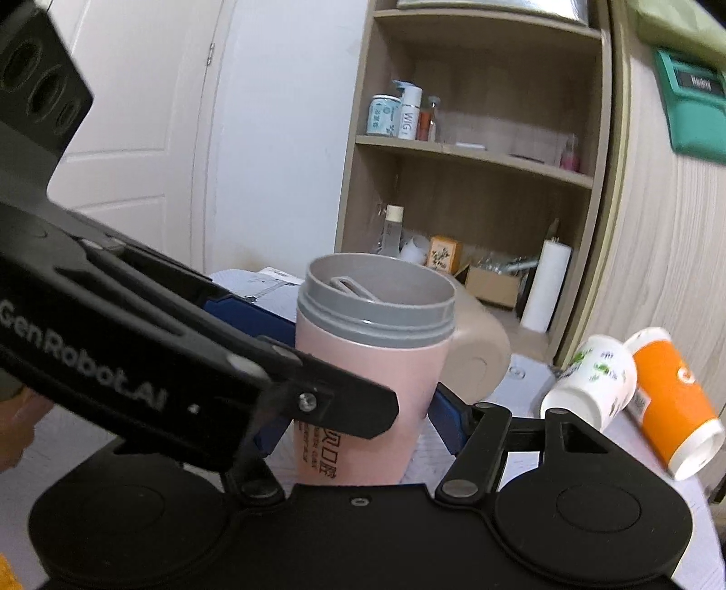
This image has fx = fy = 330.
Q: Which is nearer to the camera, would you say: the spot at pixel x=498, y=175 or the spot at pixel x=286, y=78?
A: spot at pixel x=498, y=175
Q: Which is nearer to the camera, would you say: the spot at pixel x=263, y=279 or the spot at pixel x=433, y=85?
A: spot at pixel x=263, y=279
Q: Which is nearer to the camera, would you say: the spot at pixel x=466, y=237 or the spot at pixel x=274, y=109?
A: spot at pixel x=466, y=237
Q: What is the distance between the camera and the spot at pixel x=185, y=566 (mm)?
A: 34
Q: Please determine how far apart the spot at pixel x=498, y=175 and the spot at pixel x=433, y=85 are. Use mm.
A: 304
